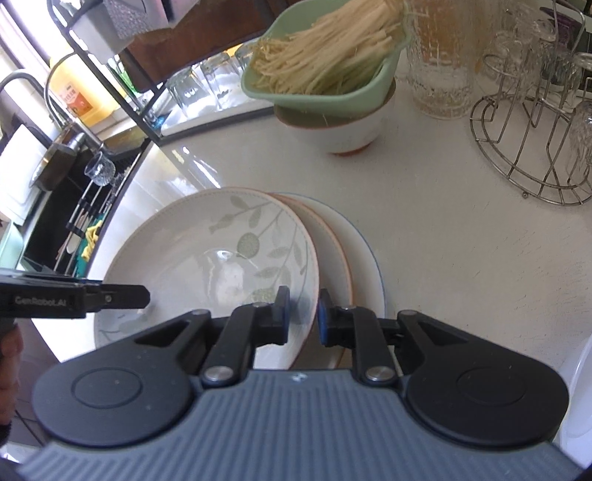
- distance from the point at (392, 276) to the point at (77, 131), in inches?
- 32.6 inches
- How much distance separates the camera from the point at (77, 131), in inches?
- 21.2 inches
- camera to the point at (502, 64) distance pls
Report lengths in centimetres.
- 17.0 centimetres
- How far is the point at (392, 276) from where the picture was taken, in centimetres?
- 19.7 centimetres
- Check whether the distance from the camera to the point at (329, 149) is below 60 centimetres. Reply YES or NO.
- YES
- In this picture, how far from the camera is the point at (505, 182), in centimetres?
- 19.7 centimetres
